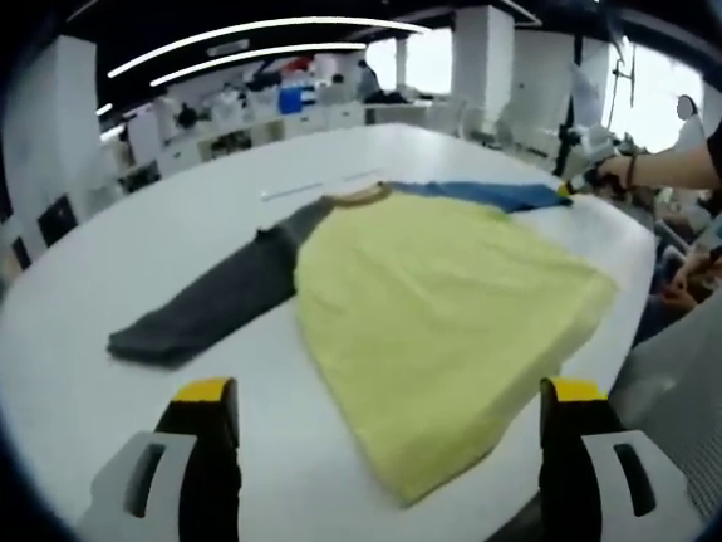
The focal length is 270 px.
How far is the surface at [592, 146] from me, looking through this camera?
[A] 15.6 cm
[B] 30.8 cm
B
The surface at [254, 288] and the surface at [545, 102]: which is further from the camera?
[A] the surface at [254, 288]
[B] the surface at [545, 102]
B
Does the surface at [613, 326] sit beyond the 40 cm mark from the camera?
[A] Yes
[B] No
B
